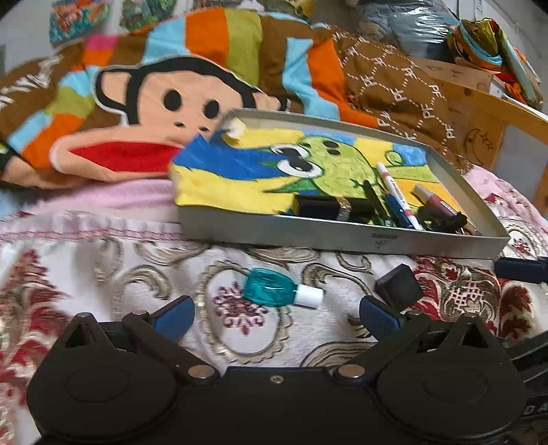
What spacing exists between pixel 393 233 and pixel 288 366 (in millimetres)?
137

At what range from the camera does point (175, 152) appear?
29.2 cm

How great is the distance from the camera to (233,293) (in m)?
0.178

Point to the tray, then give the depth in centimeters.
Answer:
(342, 236), 20.6 centimeters

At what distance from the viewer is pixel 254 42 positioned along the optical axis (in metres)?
0.433

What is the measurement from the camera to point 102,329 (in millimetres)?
72

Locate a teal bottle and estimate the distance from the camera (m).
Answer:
[274,287], 0.180 m

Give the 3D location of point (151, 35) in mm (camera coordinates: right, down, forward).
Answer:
(-274, -436, 376)

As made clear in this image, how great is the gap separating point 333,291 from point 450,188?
0.970ft

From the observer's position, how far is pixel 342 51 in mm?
474

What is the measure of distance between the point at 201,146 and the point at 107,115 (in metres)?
0.187

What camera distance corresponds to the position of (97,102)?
0.280 meters

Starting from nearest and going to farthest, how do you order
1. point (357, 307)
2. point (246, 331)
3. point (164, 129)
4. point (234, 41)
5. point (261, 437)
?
point (261, 437) < point (246, 331) < point (357, 307) < point (164, 129) < point (234, 41)

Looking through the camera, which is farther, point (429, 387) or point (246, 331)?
point (246, 331)

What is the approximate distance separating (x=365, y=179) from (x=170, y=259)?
0.838 feet

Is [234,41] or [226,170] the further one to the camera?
[234,41]

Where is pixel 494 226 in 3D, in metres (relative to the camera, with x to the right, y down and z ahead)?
(0.273, -0.013, 0.236)

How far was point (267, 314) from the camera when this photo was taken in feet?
0.547

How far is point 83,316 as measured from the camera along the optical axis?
0.249 feet
